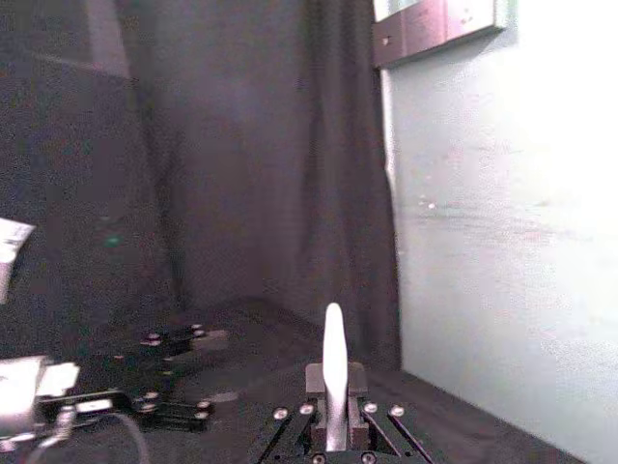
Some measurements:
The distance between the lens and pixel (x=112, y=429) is four hundred sixteen millimetres.
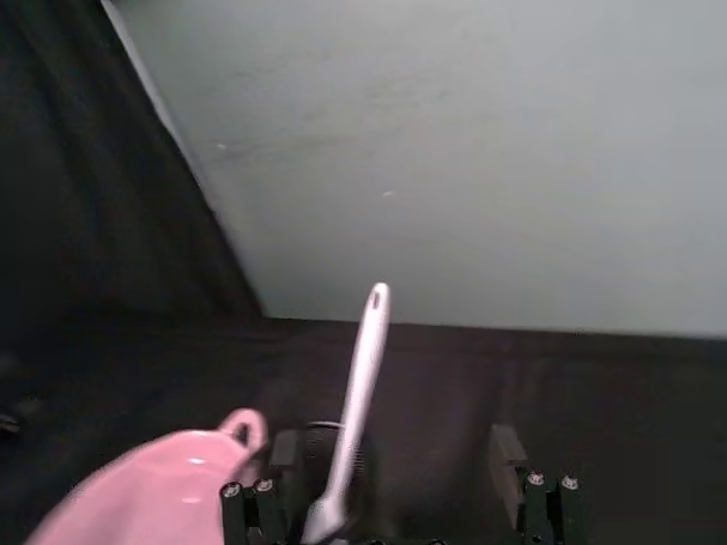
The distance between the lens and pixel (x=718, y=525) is two hundred eighty-nine millimetres.
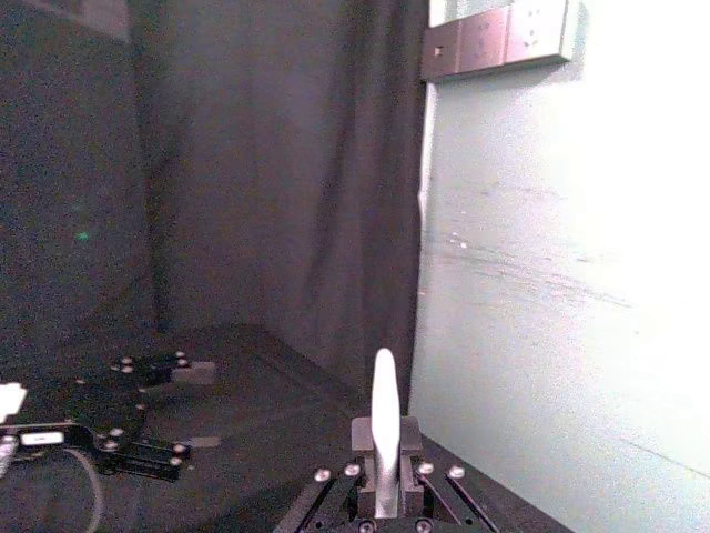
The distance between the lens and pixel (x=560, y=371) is six hundred eighty-two millimetres.
